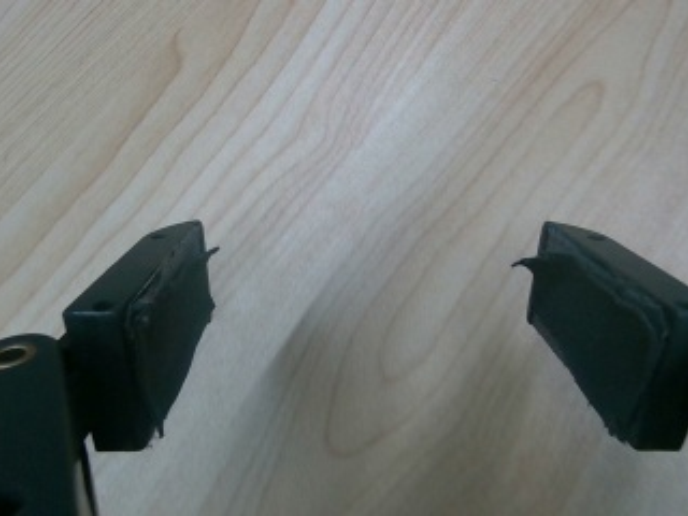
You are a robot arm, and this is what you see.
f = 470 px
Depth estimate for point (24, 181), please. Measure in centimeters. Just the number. 15.7
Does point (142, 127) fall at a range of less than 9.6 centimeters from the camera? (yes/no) No.
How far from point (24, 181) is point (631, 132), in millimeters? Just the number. 192
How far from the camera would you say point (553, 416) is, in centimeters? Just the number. 11.3
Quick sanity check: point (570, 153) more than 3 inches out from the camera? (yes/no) Yes.
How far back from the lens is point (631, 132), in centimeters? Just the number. 13.3
